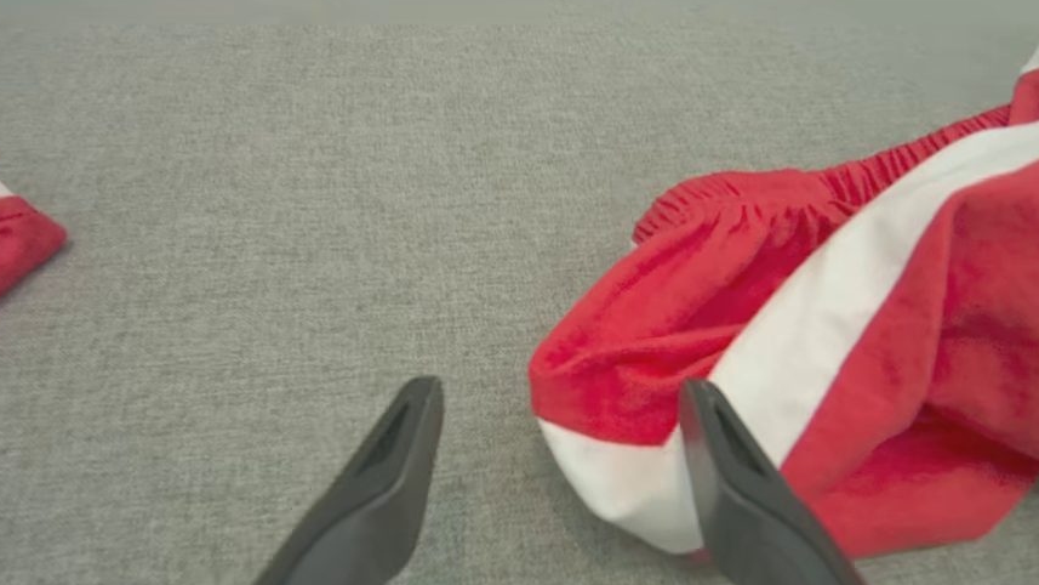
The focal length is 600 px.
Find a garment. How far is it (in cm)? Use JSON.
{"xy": [966, 308], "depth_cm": 11.4}
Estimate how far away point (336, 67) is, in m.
0.222
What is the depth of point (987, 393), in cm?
11.9
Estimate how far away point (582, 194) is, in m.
0.190
